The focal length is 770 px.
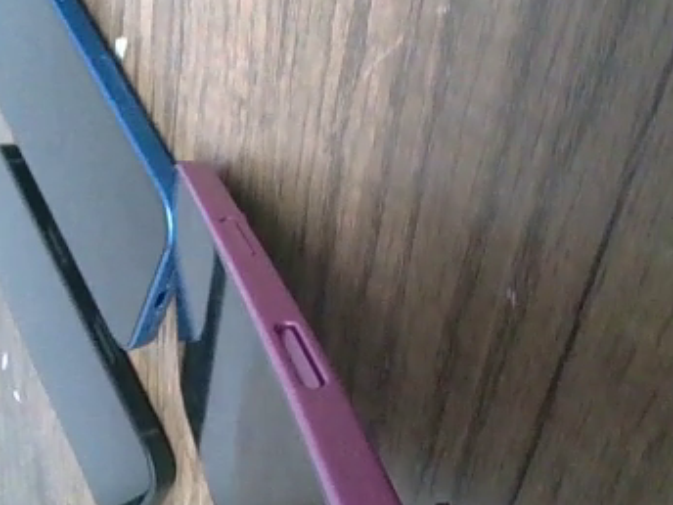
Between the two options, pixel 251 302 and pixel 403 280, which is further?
pixel 403 280

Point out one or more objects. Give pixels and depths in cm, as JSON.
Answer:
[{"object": "maroon phone", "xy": [306, 376], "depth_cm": 10.3}]

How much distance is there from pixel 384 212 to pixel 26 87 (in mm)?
166

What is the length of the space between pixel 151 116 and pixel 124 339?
69 mm

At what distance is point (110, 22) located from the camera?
22.1 cm

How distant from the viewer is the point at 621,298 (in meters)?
0.108

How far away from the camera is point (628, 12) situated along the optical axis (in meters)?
0.099

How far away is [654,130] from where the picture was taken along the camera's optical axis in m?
0.099

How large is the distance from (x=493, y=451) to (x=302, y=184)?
67mm

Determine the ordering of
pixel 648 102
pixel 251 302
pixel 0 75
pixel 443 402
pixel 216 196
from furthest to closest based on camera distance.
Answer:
1. pixel 0 75
2. pixel 216 196
3. pixel 443 402
4. pixel 251 302
5. pixel 648 102

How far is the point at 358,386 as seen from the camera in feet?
0.527

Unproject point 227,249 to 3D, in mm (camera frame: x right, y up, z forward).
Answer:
(-19, 0, 139)

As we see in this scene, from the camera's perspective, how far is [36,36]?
24.4 cm

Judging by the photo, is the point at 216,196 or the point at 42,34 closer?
the point at 216,196

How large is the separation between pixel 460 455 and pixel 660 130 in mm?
70

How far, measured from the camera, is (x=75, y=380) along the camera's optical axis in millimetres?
280

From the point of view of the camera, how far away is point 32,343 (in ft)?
1.028

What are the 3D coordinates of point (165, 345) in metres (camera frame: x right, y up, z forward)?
(-0.052, -0.028, 0.234)
